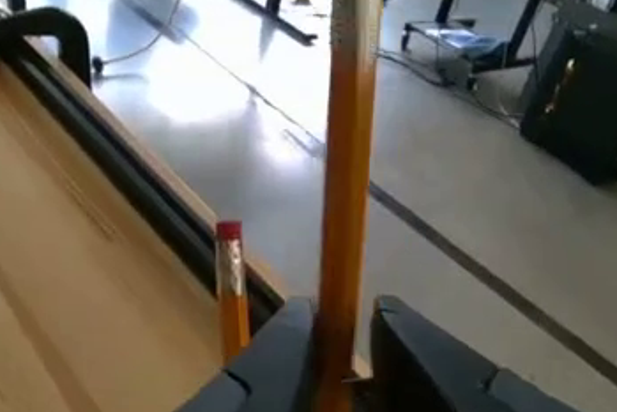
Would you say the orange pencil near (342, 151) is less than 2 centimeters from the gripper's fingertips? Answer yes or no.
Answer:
no
